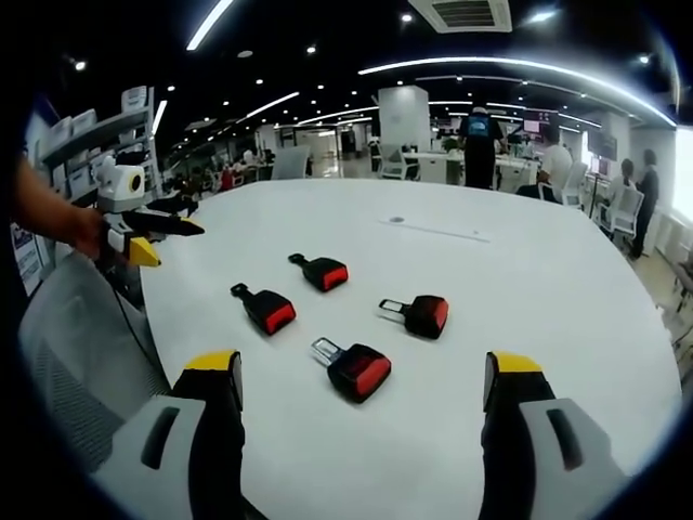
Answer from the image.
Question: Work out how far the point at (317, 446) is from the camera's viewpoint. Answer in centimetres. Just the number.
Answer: 15.0

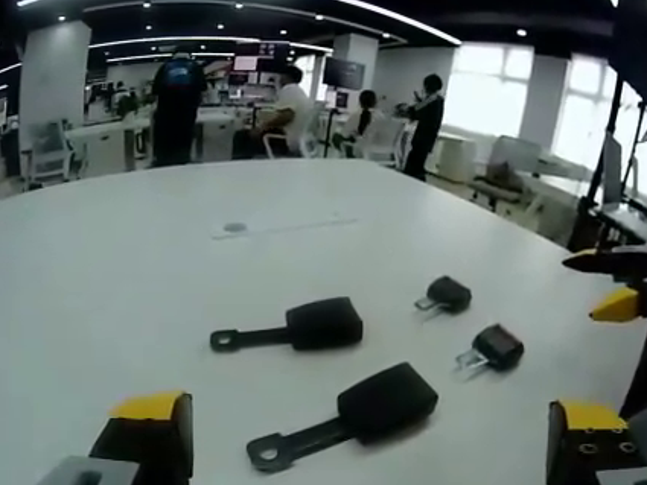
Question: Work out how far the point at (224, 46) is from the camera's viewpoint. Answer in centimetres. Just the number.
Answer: 527.3

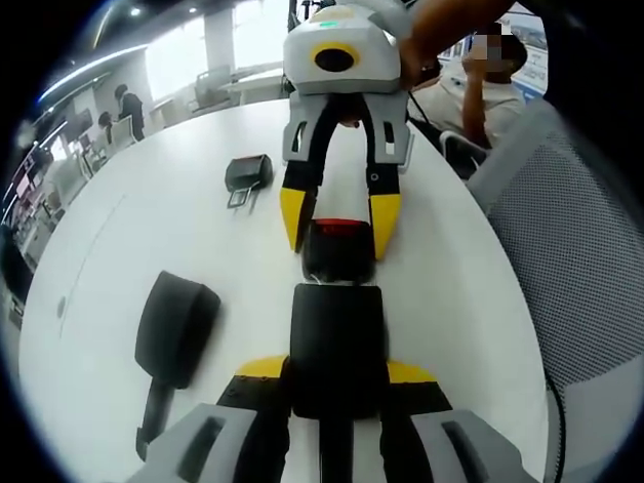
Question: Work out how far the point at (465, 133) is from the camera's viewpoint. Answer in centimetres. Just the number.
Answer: 72.4

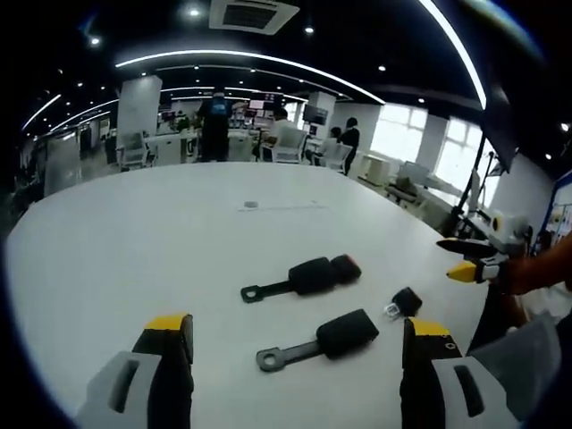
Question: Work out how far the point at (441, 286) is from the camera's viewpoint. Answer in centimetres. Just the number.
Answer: 35.4

